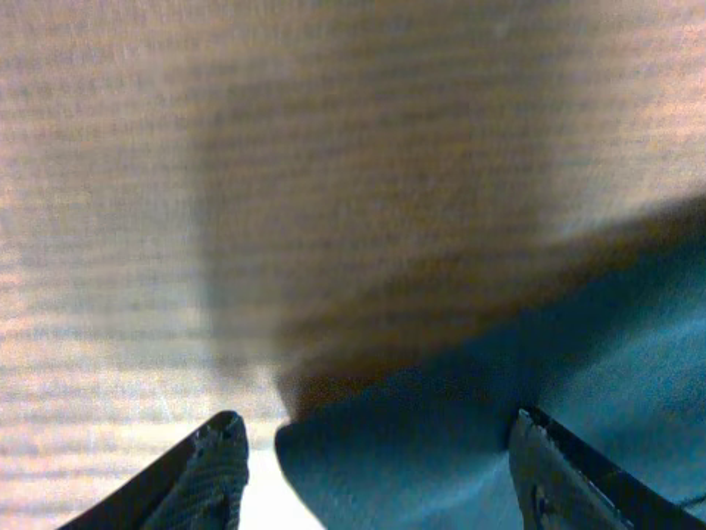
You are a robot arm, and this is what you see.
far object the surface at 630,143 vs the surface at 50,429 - The surface at 50,429
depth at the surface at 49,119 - 10.2 centimetres
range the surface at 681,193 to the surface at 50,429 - 15.2 centimetres
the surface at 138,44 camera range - 9.7 centimetres
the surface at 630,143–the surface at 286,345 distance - 8.3 centimetres
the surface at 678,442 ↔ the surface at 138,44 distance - 14.2 centimetres
